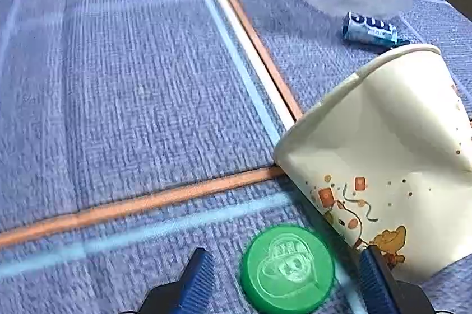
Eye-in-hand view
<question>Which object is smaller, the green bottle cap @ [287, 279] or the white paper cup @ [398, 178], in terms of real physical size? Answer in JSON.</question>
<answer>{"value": "green bottle cap"}</answer>
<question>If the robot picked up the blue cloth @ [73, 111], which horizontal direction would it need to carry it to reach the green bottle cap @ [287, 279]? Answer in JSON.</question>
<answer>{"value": "right"}</answer>
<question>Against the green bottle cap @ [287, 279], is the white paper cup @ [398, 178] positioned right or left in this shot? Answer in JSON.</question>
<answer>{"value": "right"}</answer>
